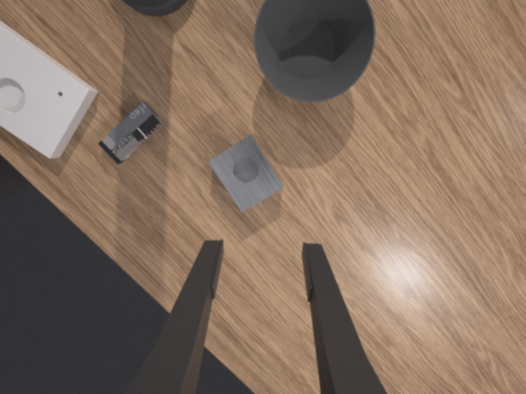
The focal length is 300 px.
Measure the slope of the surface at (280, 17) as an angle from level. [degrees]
61

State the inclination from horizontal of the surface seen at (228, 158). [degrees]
0

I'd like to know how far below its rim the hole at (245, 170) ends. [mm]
12

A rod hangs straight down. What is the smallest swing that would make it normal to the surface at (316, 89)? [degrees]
62

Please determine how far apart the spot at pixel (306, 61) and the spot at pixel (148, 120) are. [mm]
182

